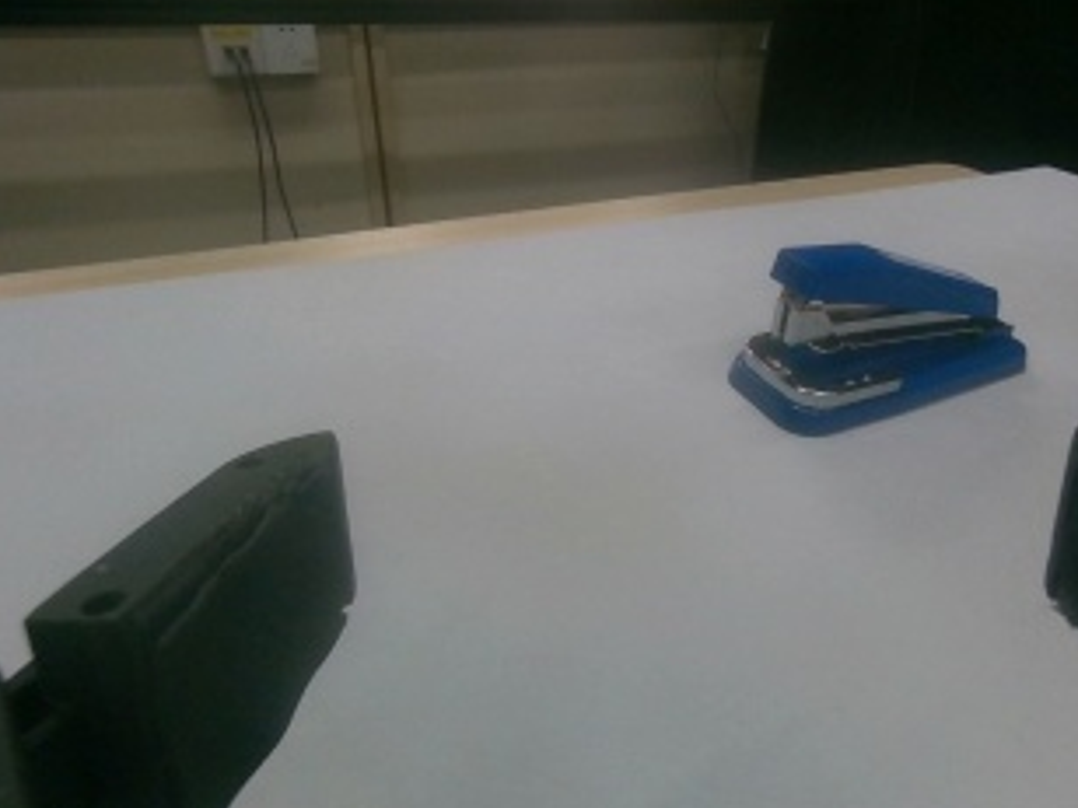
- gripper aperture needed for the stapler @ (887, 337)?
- 6.9 cm
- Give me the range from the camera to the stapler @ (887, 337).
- 30.7 cm
